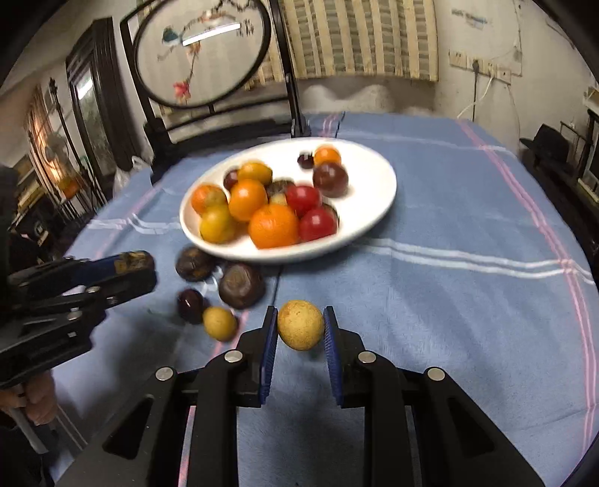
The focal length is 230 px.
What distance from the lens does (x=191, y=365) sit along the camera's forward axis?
0.497 feet

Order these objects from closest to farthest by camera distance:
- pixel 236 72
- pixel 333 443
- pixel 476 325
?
1. pixel 333 443
2. pixel 476 325
3. pixel 236 72

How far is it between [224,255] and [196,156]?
0.411 metres

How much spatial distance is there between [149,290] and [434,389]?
16.2 centimetres

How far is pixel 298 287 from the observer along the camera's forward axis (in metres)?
0.189

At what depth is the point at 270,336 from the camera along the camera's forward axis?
9.4cm

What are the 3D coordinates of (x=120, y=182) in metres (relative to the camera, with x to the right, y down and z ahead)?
(-1.002, -0.402, 0.947)

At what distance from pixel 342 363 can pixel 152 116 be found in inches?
23.36

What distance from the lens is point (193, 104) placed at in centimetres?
35.7

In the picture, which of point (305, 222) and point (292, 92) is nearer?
point (305, 222)

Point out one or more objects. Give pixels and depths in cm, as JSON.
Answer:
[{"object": "small dark plum", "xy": [191, 304], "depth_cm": 17.3}]

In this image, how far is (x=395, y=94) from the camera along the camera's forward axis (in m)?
0.775

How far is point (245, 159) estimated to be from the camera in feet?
1.097

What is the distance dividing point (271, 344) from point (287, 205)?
0.134 meters

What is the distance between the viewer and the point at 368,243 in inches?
8.31

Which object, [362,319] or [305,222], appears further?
[305,222]

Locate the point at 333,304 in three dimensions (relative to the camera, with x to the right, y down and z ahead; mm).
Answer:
(25, 38, 173)

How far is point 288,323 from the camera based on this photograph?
109mm
